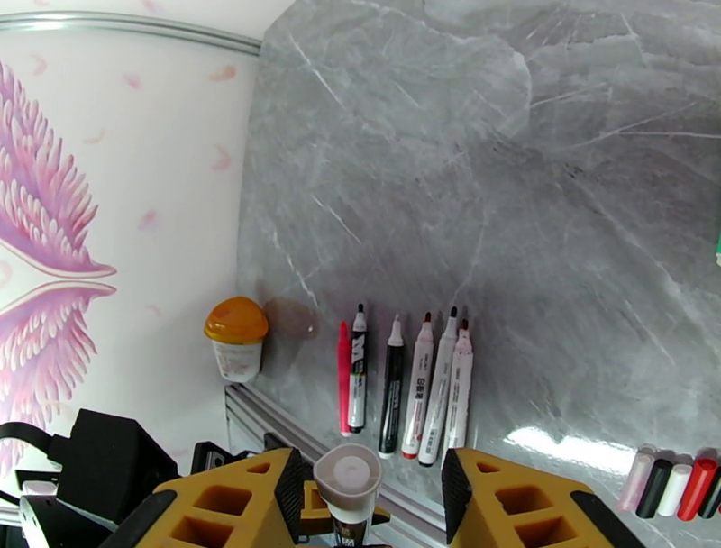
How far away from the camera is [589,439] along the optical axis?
0.199m

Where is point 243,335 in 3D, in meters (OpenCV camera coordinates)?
(-0.176, 0.082, 0.503)

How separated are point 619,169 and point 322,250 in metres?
0.330

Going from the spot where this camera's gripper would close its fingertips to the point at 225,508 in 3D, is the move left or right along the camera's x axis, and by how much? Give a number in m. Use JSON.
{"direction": "left", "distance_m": 0.035}

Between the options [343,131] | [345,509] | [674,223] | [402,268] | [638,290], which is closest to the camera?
[345,509]

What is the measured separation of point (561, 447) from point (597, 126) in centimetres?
21.4

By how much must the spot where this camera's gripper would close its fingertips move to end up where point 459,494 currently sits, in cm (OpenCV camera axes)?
(1.8, 0.1, -1.5)

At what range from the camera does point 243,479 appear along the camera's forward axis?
7.0 centimetres

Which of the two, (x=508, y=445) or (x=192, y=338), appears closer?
(x=508, y=445)

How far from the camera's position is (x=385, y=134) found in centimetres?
36.0

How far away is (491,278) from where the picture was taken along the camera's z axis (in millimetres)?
268

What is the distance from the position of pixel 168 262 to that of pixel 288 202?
31.2 centimetres

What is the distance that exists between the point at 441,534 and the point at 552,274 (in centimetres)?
25.6

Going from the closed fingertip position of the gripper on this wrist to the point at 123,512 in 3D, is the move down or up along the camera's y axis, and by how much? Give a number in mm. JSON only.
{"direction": "down", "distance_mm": 24}

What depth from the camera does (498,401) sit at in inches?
10.18

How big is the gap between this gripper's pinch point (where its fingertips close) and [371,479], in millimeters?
5

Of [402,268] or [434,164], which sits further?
[402,268]

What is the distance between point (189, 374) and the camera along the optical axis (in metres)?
0.678

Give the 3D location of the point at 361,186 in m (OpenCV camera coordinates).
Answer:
(-0.010, -0.092, 0.386)

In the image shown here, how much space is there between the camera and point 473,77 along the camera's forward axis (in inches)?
10.81

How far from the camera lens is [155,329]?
2.083ft

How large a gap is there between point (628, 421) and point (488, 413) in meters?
0.112

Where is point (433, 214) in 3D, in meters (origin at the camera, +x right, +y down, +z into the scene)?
(0.052, -0.051, 0.312)

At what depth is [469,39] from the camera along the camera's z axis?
275 millimetres

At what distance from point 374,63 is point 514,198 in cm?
23.7

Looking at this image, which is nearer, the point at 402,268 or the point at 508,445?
the point at 508,445

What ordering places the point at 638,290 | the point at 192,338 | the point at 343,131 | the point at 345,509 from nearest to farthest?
the point at 345,509
the point at 638,290
the point at 343,131
the point at 192,338
